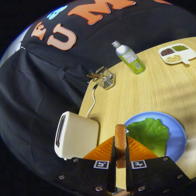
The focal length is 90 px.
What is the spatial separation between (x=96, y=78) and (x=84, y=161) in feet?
1.40

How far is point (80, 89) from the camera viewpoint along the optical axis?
3.555 feet

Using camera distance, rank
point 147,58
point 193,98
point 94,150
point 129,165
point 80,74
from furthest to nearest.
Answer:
point 80,74, point 147,58, point 193,98, point 94,150, point 129,165

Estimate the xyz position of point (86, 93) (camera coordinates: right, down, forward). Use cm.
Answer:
(-9.9, -4.4, 77.1)

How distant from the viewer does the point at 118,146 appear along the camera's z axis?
0.328 ft

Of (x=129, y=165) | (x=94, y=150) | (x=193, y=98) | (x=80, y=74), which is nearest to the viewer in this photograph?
(x=129, y=165)

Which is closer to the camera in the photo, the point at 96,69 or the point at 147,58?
the point at 147,58

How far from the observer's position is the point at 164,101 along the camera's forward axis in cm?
20.9

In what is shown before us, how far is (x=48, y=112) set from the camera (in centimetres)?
78.4

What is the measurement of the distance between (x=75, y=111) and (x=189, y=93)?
1008mm

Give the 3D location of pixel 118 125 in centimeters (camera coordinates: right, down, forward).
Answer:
(3.0, 4.8, 12.7)

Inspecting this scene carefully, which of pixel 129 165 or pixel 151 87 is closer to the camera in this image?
pixel 129 165

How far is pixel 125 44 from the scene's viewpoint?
1.642ft

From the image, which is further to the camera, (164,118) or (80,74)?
(80,74)

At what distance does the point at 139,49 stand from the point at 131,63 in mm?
325

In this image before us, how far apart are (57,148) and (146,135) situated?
325mm

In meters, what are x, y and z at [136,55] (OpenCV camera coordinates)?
(0.145, -0.204, 0.304)

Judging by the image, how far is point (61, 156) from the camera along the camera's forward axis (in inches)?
8.87

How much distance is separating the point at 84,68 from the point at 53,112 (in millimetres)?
636

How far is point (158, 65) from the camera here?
0.963 feet

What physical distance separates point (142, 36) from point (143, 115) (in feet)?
1.83

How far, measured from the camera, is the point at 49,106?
2.707 ft

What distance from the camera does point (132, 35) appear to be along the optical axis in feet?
1.34
